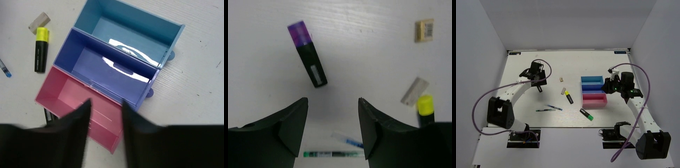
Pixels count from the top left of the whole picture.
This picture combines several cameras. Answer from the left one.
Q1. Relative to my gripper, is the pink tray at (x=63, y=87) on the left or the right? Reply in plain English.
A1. Confirmed: left.

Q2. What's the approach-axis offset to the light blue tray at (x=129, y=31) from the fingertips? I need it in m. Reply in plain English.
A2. About 0.187 m along the axis.

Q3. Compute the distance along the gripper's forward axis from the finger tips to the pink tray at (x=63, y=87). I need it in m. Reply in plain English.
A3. Something like 0.111 m.

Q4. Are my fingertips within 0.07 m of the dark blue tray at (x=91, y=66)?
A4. No

